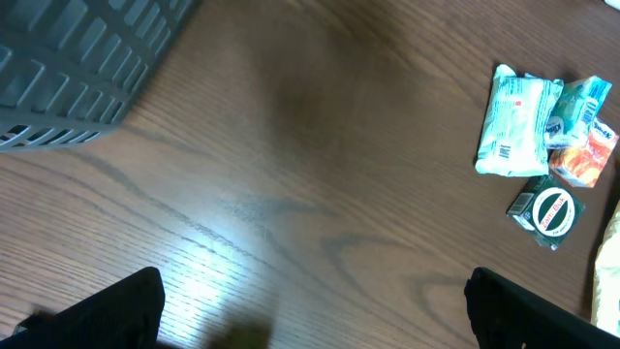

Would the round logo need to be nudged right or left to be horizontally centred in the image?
Left.

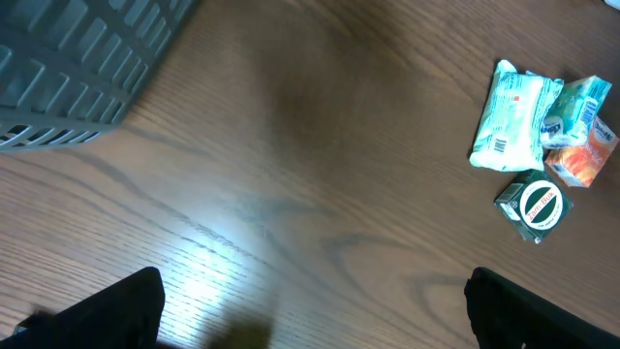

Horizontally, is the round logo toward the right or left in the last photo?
Right.

